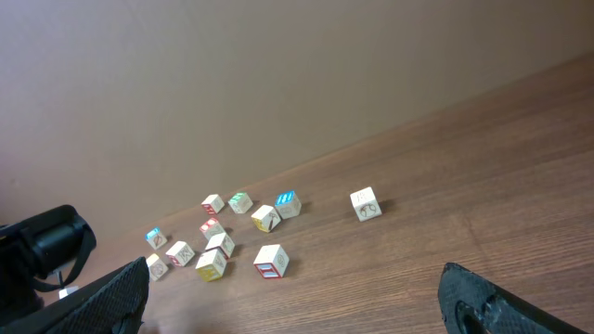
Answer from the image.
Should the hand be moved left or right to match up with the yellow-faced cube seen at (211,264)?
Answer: left
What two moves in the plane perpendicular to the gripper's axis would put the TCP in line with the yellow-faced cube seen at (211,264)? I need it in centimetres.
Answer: left by 11.9 cm / down by 23.1 cm
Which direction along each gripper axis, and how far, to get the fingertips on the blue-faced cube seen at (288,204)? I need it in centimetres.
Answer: left by 1.2 cm / down by 18.0 cm / forward by 33.4 cm
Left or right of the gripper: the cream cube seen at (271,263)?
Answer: left
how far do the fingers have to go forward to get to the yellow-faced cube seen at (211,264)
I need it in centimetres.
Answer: roughly 25.5 cm
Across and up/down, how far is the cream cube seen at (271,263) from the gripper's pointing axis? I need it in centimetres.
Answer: left by 2.9 cm / down by 18.7 cm
